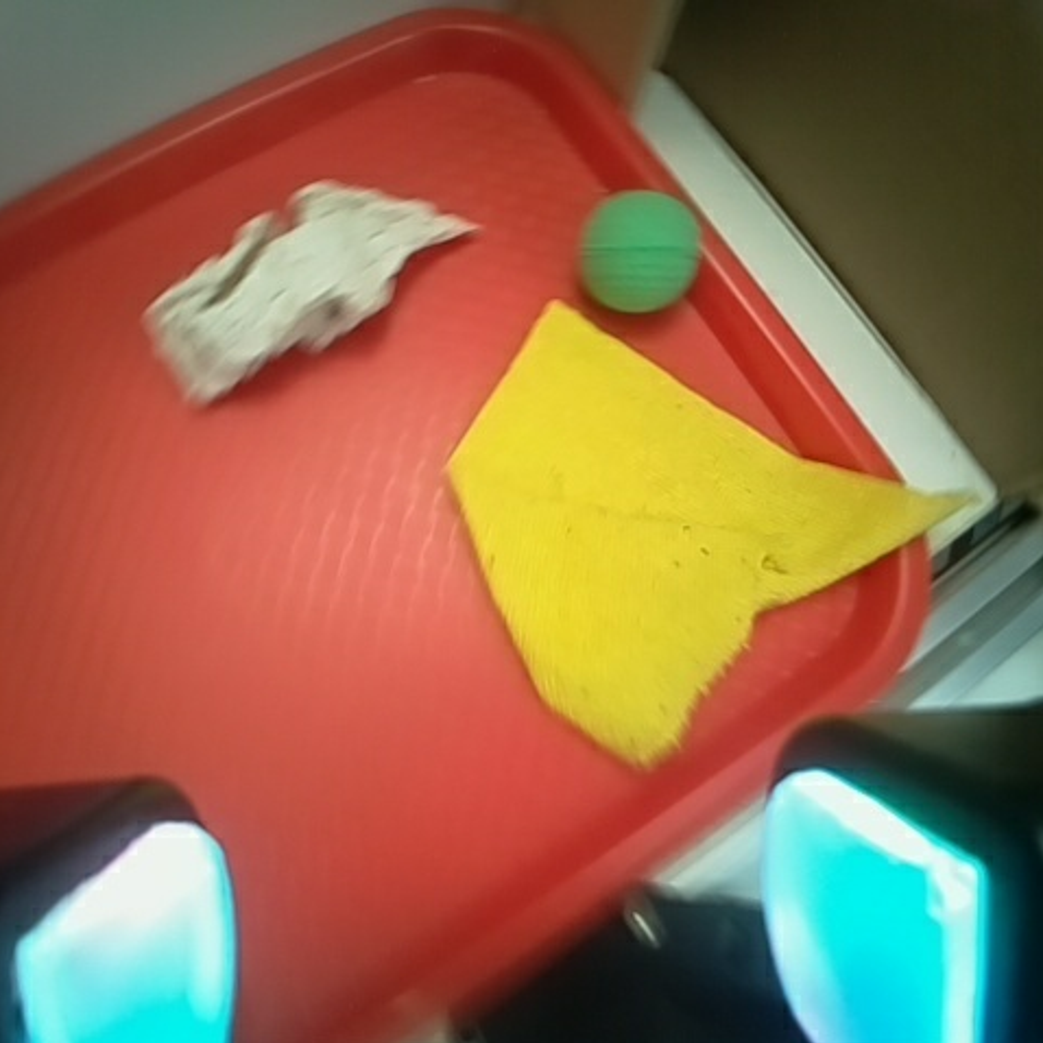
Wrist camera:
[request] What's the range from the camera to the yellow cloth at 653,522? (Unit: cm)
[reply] The camera is 24.9 cm from the yellow cloth at 653,522.
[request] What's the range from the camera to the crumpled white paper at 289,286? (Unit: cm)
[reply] The camera is 25.1 cm from the crumpled white paper at 289,286.
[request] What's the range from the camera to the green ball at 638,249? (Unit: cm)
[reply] The camera is 24.2 cm from the green ball at 638,249.
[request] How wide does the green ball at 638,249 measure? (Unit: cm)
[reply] Approximately 4.2 cm.
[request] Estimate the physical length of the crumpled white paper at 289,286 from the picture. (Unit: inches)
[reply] It's about 4.3 in long.
